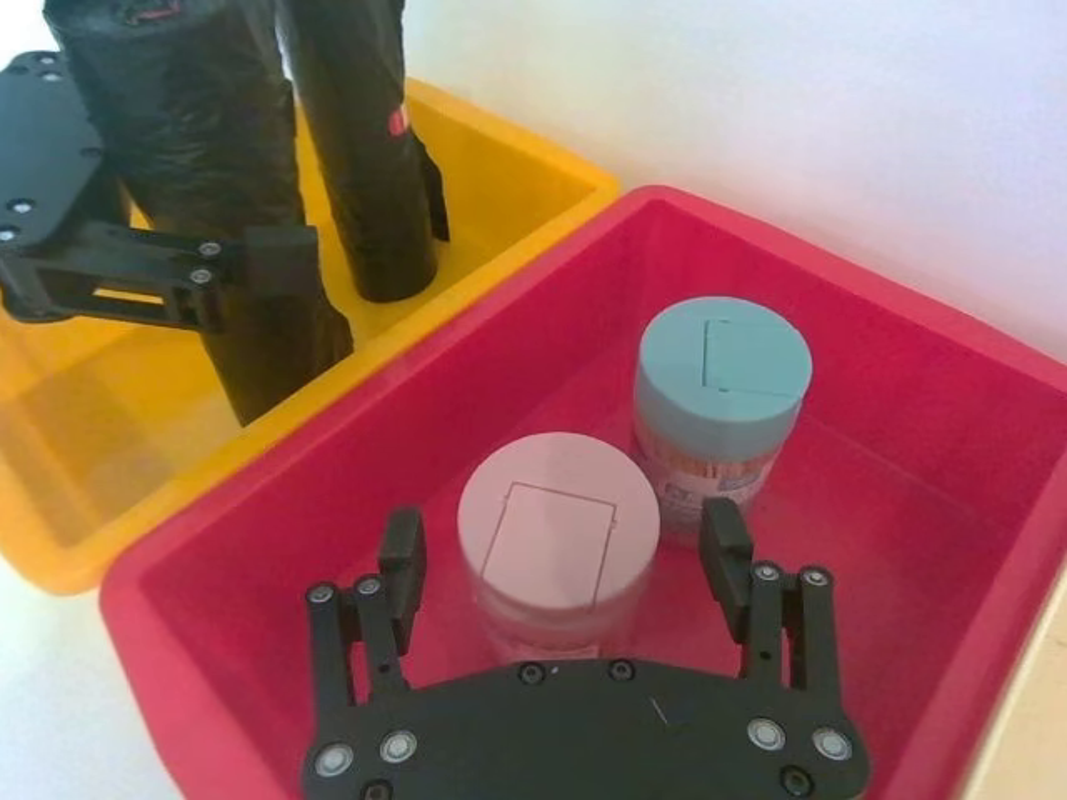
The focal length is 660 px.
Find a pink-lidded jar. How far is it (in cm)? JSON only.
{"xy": [552, 522], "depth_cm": 15.7}
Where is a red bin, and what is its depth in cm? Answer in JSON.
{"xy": [936, 432], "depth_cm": 23.0}
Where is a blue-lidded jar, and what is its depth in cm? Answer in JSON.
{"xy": [721, 390], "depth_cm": 18.2}
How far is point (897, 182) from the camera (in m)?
0.235
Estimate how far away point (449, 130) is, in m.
0.321
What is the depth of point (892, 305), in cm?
21.8
